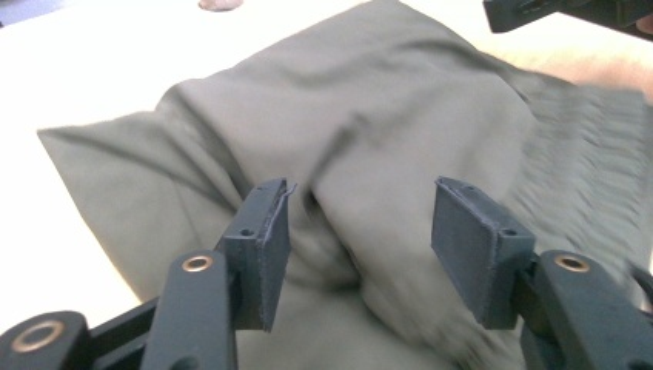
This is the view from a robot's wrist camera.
Can you tell me which is farther away, pixel (x=555, y=31) or pixel (x=512, y=285)?
A. pixel (x=555, y=31)
B. pixel (x=512, y=285)
=> A
Pixel (x=137, y=329) vs pixel (x=131, y=104): is the first one nearer the camera?
A. No
B. Yes
=> B
How far away does pixel (x=93, y=22) sit from the point where this was shot?
A. 18.8 inches
B. 12.1 inches
C. 7.8 inches
=> B
Based on this photo, what's the distance between pixel (x=496, y=307) and pixel (x=93, y=22)?
A. 3.4 inches
B. 15.3 inches
C. 7.2 inches
D. 32.6 inches
=> B
